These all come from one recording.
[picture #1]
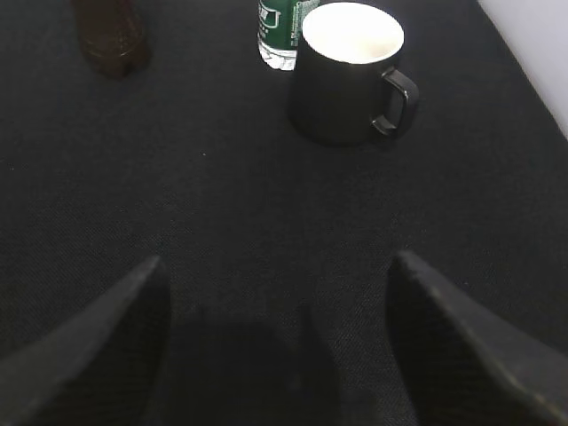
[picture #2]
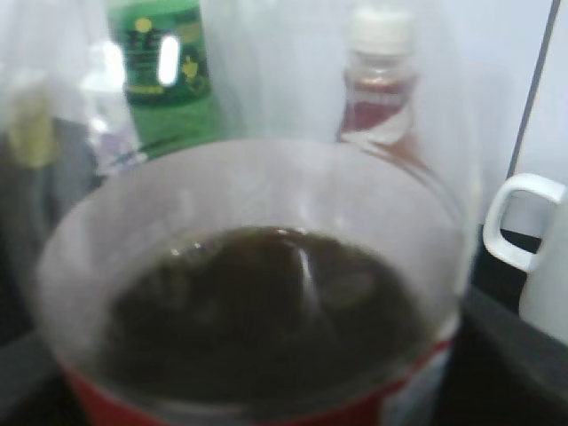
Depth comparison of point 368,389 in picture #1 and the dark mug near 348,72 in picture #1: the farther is the dark mug near 348,72 in picture #1.
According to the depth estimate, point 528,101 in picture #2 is 277 mm from the camera.
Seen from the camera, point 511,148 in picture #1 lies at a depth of 340 mm.
